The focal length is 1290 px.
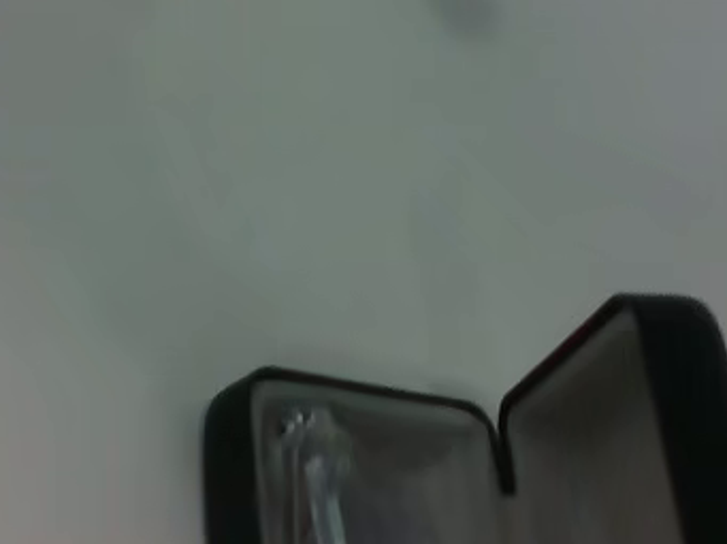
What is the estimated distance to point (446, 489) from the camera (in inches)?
9.85

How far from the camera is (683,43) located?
41.0 centimetres

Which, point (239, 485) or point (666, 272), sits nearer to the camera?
point (239, 485)

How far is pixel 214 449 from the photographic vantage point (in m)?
0.225

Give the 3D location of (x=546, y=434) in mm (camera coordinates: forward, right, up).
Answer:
(243, 34, -30)

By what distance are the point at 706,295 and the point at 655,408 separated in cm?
16.7

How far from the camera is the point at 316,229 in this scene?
26.7 cm

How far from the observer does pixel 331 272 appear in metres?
0.265

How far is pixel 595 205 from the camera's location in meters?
0.342

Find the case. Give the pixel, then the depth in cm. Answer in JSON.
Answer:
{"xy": [676, 485], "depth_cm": 20.2}

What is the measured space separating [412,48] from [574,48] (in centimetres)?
7.1

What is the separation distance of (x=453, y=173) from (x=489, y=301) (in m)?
0.032

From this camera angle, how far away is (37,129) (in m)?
0.227

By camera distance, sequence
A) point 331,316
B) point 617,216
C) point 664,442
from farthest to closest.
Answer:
point 617,216
point 331,316
point 664,442

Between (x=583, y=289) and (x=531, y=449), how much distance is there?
84 millimetres

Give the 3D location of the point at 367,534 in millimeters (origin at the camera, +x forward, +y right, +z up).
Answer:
(233, 1, -47)

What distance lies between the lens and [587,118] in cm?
35.6

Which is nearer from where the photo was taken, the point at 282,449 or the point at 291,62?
the point at 282,449
